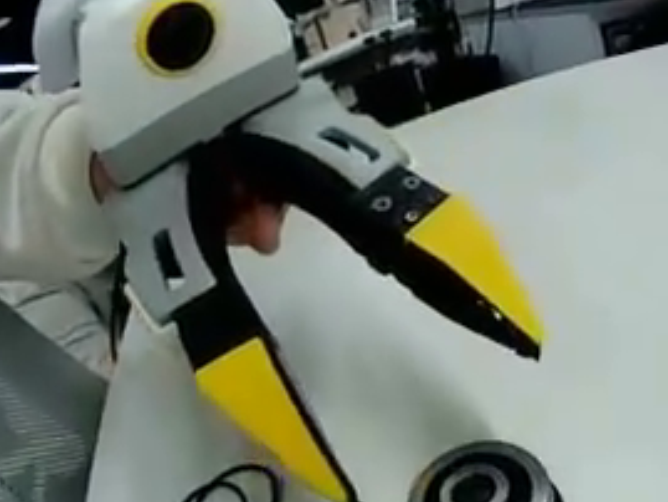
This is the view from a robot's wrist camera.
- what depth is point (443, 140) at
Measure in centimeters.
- ~50.0 centimeters
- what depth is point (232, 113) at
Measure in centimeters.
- ~17.7 centimeters
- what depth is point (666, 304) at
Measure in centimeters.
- ~18.2 centimeters
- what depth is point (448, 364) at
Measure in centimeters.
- ~20.9 centimeters
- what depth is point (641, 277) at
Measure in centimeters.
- ~20.5 centimeters
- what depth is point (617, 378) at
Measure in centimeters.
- ~16.2 centimeters
